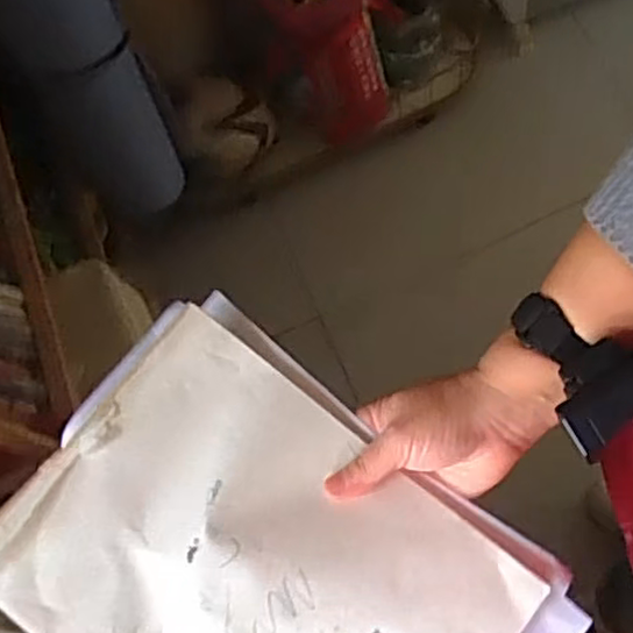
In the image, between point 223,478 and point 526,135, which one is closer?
point 223,478

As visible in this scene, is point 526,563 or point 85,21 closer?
point 526,563

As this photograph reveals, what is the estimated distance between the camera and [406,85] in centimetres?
151.1

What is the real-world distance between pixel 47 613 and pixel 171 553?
7.3 centimetres

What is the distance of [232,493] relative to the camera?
44.5cm

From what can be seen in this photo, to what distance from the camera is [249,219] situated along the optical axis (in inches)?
60.07

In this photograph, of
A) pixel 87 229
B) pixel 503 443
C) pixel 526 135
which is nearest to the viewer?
pixel 503 443

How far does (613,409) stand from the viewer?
1.211 feet

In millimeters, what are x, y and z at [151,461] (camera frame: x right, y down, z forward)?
(-87, 81, 458)

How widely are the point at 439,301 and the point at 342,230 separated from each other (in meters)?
0.26

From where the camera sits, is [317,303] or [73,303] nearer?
[73,303]

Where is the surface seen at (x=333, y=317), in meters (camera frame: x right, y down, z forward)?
(0.042, 0.002, 1.445)

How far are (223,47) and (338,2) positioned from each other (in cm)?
20.6

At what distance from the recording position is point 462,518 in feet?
1.41

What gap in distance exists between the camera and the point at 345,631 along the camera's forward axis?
0.42 m

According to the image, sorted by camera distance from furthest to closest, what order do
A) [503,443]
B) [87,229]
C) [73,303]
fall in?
1. [87,229]
2. [73,303]
3. [503,443]

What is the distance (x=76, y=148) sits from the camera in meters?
1.28

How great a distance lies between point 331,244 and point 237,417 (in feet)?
3.60

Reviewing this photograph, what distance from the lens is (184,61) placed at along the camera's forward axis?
4.399ft

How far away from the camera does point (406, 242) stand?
1.57 m

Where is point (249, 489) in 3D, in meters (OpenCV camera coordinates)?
(-0.033, 0.097, 0.445)

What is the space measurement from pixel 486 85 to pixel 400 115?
0.676ft

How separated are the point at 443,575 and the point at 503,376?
115mm
